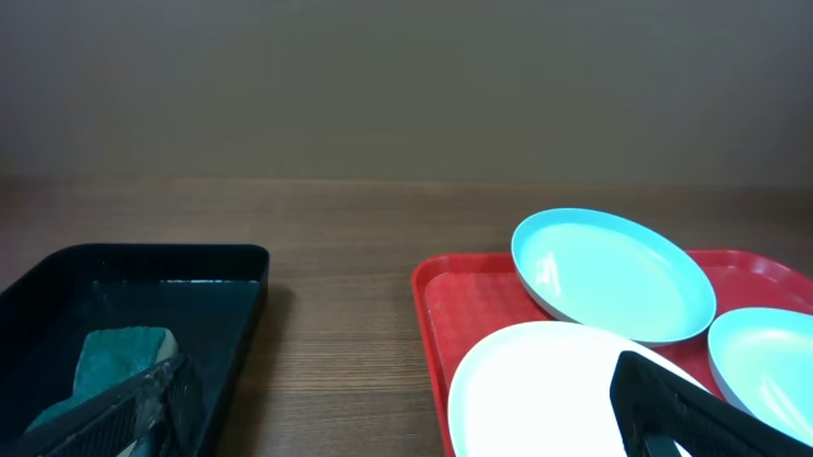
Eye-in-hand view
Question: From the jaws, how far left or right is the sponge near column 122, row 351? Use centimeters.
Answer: 19.0cm to the left or so.

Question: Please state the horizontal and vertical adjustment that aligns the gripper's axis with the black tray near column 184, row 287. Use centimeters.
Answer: Move the gripper 20.3cm to the left and 13.9cm down.

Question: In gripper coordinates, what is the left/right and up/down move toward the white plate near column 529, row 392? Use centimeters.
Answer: Move 8.8cm to the right and 16.2cm down.

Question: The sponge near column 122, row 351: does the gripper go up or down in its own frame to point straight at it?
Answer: For pointing at the sponge near column 122, row 351, the required vertical shift in the tool frame is down.

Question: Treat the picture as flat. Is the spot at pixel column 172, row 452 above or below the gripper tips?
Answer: In the picture, the spot at pixel column 172, row 452 is below the gripper tips.

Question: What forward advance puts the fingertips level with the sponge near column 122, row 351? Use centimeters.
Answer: 13.8cm.

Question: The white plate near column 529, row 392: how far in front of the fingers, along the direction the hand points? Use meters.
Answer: 0.143m.

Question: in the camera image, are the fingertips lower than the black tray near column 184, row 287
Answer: Yes.

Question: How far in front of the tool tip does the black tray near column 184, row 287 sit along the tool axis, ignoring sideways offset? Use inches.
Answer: The black tray near column 184, row 287 is 9.5in ahead.

